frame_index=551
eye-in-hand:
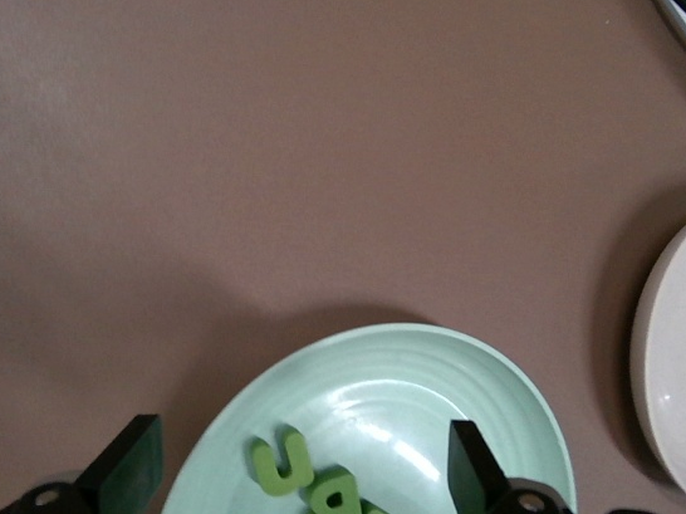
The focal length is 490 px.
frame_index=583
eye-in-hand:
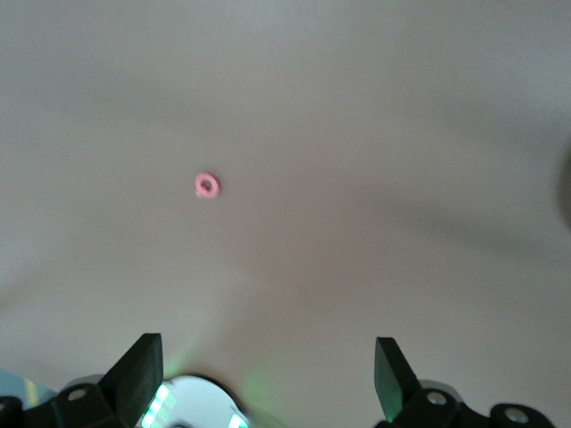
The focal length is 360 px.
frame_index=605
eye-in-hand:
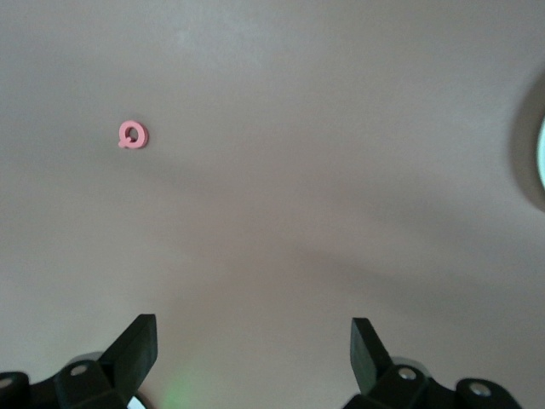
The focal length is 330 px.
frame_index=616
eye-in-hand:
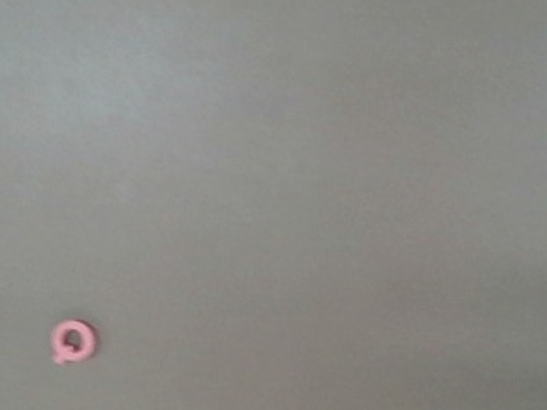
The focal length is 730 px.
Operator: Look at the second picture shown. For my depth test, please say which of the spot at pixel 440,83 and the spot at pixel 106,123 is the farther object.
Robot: spot at pixel 106,123
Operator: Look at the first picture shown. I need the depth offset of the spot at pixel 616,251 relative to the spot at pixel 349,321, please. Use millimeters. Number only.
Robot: 59
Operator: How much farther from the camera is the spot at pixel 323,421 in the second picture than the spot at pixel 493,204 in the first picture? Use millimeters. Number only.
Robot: 386
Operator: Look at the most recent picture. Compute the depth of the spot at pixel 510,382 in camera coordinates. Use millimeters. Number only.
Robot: 550
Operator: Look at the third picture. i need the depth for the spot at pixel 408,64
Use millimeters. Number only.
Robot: 339
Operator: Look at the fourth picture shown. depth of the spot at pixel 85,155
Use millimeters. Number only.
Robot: 565
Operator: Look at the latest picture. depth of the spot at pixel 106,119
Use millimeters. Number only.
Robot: 563
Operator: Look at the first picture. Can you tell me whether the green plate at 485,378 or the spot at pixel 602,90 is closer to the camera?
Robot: green plate at 485,378
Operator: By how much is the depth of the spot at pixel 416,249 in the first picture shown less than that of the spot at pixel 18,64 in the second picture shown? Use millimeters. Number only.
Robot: 252
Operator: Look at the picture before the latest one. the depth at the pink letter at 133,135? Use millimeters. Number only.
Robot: 397
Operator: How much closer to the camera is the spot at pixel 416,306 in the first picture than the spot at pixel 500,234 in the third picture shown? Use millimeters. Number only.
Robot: 136
